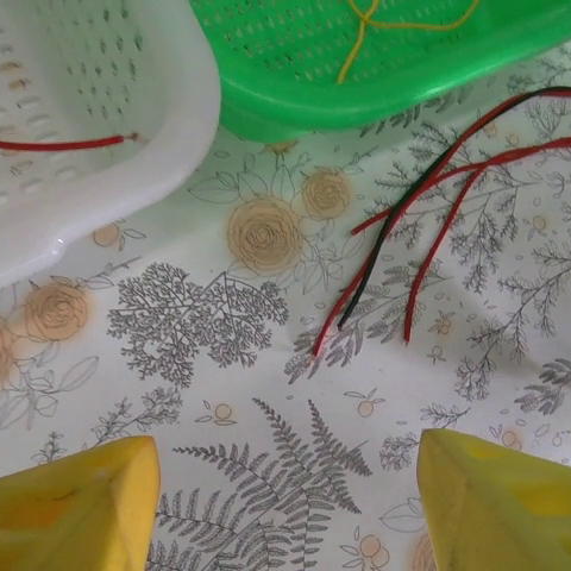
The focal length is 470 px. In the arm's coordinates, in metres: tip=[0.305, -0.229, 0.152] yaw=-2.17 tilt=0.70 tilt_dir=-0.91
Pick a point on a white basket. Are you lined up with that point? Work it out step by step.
White basket: pixel (33, 70)
Spot straight below the gripper: (217, 415)
Offset right in the image ≈ -0.093 m
Offset up in the image ≈ 0.162 m
Image right, in the arm's axes = (cos(yaw), sin(yaw)) = (cos(-2.17), sin(-2.17)) = (-0.564, -0.826)
Image up, in the arm's axes = (-sin(yaw), cos(yaw)) = (0.826, -0.564)
Move = offset right * image right + offset up * image up = -0.093 * (-0.564, -0.826) + 0.162 * (0.826, -0.564) = (0.186, -0.015) m
Goal = tip + move = (0.305, -0.229) + (0.186, -0.015) = (0.491, -0.244) m
Length of the move = sqrt(0.186^2 + (-0.015)^2) = 0.187 m
Lined up (within 0.02 m)? 0.187 >= 0.02, so no
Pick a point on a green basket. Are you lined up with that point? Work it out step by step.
Green basket: pixel (282, 50)
Spot straight below the gripper: (217, 415)
Offset right in the image ≈ 0.031 m
Offset up in the image ≈ 0.194 m
Image right, in the arm's axes = (cos(yaw), sin(yaw)) = (cos(-2.17), sin(-2.17)) = (-0.564, -0.826)
Image up, in the arm's axes = (-sin(yaw), cos(yaw)) = (0.826, -0.564)
Move = offset right * image right + offset up * image up = 0.031 * (-0.564, -0.826) + 0.194 * (0.826, -0.564) = (0.143, -0.135) m
Goal = tip + move = (0.305, -0.229) + (0.143, -0.135) = (0.448, -0.364) m
Length of the move = sqrt(0.143^2 + (-0.135)^2) = 0.197 m
Lined up (within 0.02 m)? 0.197 >= 0.02, so no
